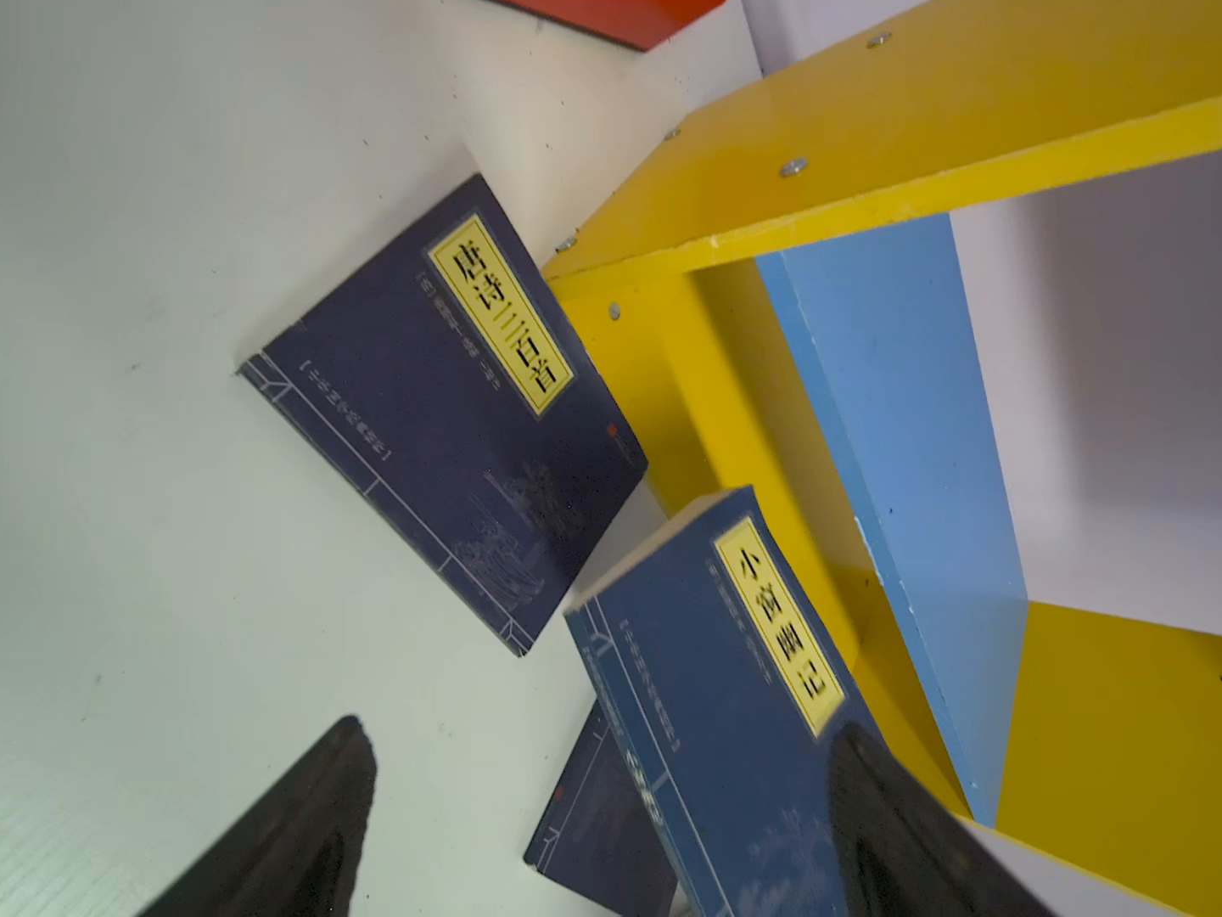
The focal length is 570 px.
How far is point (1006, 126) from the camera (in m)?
0.180
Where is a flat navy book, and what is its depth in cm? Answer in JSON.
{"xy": [443, 419], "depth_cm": 27.2}
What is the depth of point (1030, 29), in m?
0.222
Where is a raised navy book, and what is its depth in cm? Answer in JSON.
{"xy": [719, 690], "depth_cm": 21.6}
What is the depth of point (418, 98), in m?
0.270
